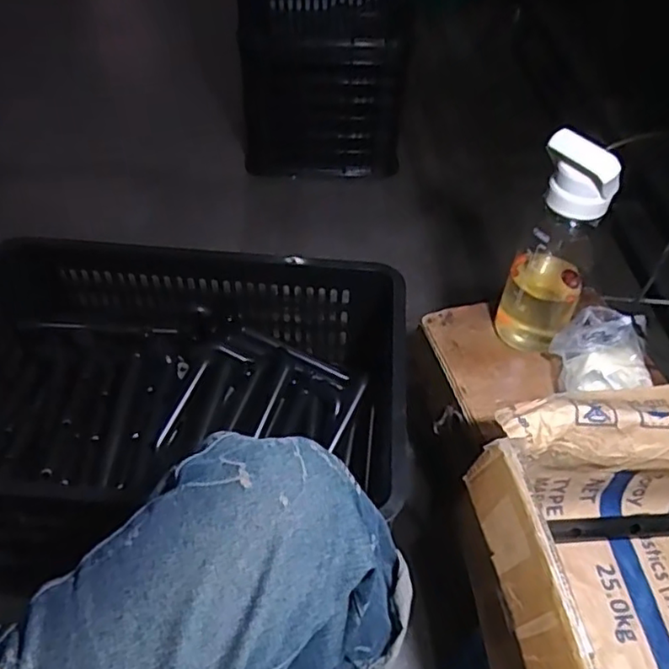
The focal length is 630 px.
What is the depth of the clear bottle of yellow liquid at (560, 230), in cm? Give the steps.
Edges: (589, 139), (525, 351)
True size ≈ 26.8 cm
Size in the image = √((589 - 525)² + (351 - 139)²) = 221 px
Depth = focal length × true size / size in the image = 630 × 26.8 / 221 = 76.4 cm
